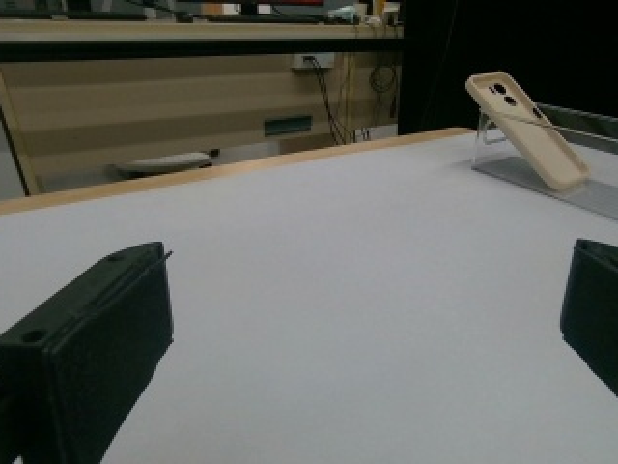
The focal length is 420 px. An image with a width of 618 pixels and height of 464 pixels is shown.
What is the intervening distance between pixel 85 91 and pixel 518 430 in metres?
1.419

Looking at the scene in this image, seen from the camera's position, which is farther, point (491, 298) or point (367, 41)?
point (367, 41)

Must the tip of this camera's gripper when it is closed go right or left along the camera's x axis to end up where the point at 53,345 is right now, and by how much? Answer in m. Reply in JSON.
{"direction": "left", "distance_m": 0.048}

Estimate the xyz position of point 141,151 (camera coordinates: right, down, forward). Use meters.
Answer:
(-0.563, -0.271, 1.431)

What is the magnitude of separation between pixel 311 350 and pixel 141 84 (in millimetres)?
1336

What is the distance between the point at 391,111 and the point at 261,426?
182.4 centimetres

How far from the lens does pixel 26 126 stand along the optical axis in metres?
1.234

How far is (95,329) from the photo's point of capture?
6.6 centimetres

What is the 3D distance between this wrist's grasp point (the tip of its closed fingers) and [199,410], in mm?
131

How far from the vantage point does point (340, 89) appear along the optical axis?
1700 mm

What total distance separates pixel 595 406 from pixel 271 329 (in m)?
0.172

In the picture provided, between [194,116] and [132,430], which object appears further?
[194,116]

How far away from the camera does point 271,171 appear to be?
49.5 cm

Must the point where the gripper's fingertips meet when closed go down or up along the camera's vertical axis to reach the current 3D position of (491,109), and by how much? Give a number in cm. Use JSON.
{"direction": "up", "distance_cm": 14.9}

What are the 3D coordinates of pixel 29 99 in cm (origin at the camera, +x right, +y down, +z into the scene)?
(-79.3, -37.6, 120.8)

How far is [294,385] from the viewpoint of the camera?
0.211 meters

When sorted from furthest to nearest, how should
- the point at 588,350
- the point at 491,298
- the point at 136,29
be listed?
1. the point at 136,29
2. the point at 491,298
3. the point at 588,350

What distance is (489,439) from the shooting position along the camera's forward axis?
183 mm

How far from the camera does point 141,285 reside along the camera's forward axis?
80 millimetres

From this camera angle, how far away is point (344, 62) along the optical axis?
1.644 metres

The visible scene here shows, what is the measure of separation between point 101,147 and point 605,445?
1.471 meters

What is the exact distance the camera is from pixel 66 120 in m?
1.279

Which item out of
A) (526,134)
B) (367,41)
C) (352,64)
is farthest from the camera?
(352,64)

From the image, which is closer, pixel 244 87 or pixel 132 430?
pixel 132 430

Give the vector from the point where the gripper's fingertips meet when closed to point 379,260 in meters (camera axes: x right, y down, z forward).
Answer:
(0.041, 0.014, 0.208)

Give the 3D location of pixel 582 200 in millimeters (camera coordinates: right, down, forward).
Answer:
(282, -33, 421)

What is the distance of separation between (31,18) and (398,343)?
58.92 inches
